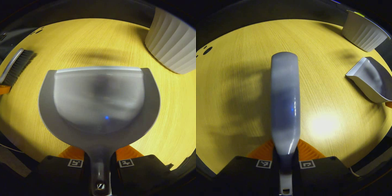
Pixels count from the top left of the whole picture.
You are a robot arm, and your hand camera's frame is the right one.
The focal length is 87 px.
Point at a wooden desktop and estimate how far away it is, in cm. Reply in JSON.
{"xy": [235, 81], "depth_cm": 15.0}
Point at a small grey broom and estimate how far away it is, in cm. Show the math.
Position in the image: (285, 100)
Endpoints: (271, 124), (300, 123)
Span in pixels = √((300 - 271)² + (124 - 123)²) = 29 px
Physical span ≈ 3.5 cm
Distance = focal length · physical span / span in pixels = 87 · 3.5 / 29 = 10.5 cm
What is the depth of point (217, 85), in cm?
14.6
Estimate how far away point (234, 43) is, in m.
0.170
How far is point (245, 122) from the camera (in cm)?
13.6
